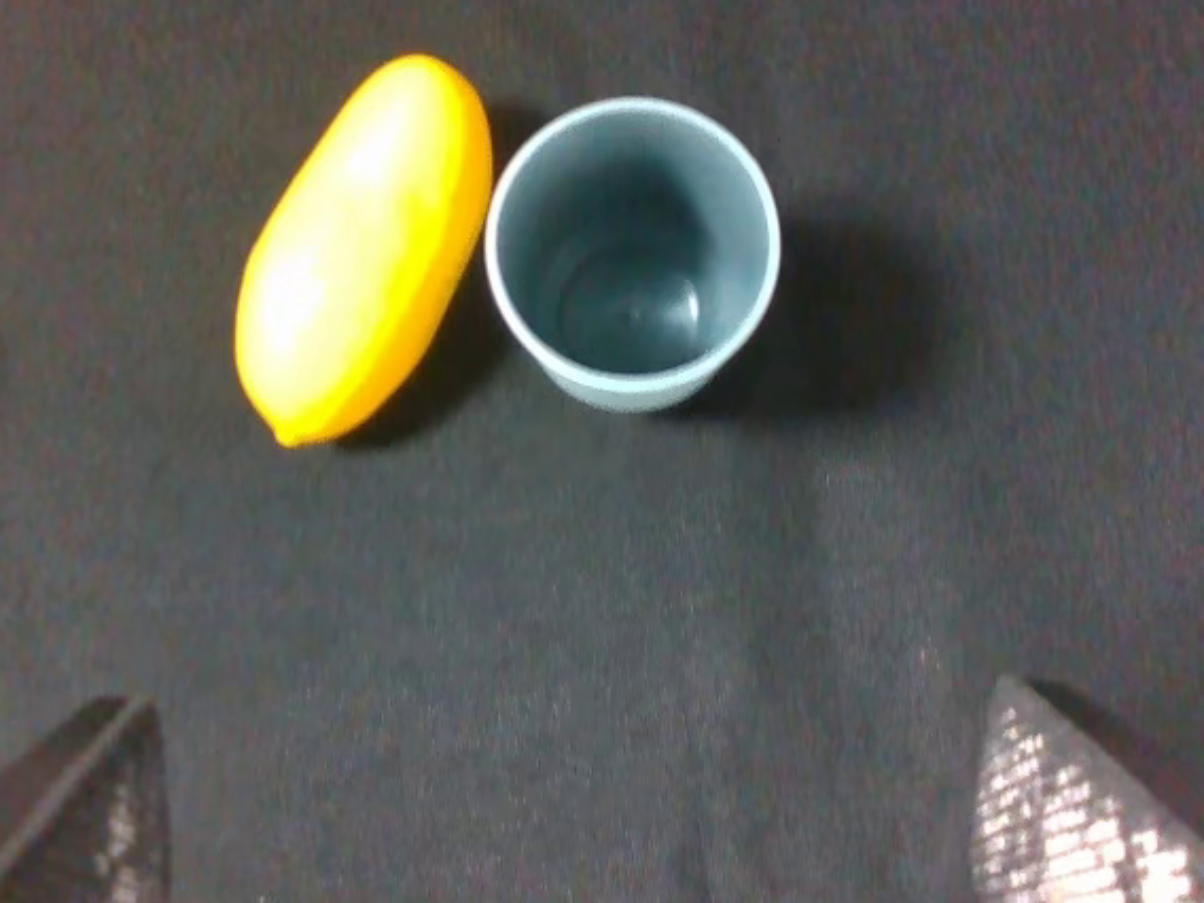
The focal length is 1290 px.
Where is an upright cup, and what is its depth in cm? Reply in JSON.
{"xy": [632, 251], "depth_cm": 42.2}
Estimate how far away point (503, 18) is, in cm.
43.2
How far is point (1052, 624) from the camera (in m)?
0.410
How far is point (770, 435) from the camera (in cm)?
41.8
